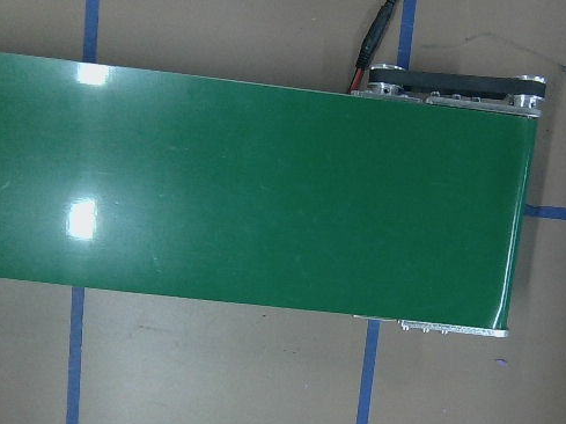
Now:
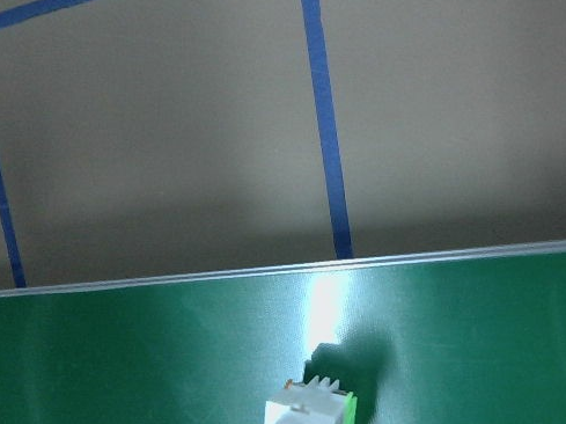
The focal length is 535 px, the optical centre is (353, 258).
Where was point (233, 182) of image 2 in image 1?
[8, 8]
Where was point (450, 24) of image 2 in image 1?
out of view
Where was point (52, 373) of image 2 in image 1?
out of view
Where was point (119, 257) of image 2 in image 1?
out of view
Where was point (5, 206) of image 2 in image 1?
out of view
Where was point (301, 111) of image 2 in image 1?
out of view
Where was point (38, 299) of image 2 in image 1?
out of view
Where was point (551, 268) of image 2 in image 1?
[205, 92]
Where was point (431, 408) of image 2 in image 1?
[118, 172]
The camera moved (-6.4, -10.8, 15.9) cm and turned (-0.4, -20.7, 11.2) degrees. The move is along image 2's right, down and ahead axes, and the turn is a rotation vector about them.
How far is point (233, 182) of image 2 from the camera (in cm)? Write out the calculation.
Same point in image 1: (8, 8)
Lens distortion: small
Corrected for the turn = (8, 8) rotated by (0.4, 20.7, -11.2) degrees = (203, 86)
Parallax in y = 86 - 182 = -96 px
Pixels from centre = 86 - 258 = -172 px
Depth = (focal length * move down - pixels from centre * move ahead) / parallax = (535 * (-10.8) - (-172) * 15.9) / (-96) = (-5778 - (-2734.8)) / (-96) = -3043.2 / (-96) = 31.7 cm
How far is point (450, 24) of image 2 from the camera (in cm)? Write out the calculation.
Same point in image 1: out of view, so can't triangulate
Depth by eye ≈ 26.3 cm
